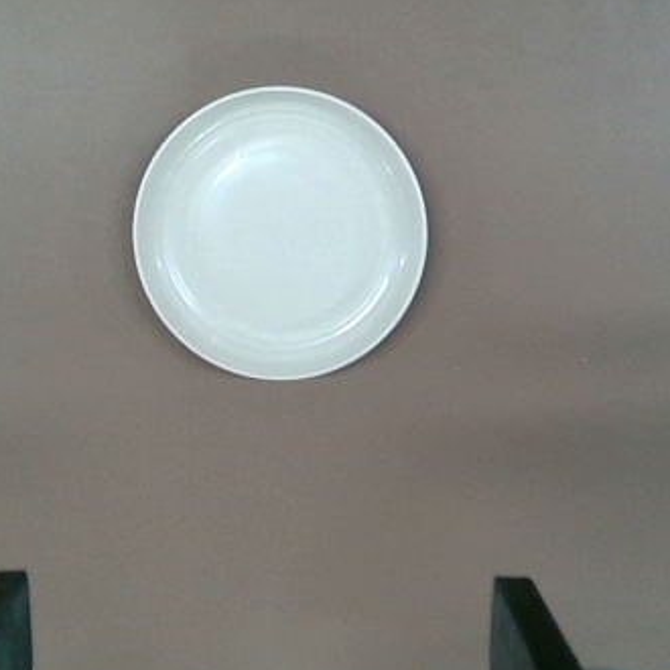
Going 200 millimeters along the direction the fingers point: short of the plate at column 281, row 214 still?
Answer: yes
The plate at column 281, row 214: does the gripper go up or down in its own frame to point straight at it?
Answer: up
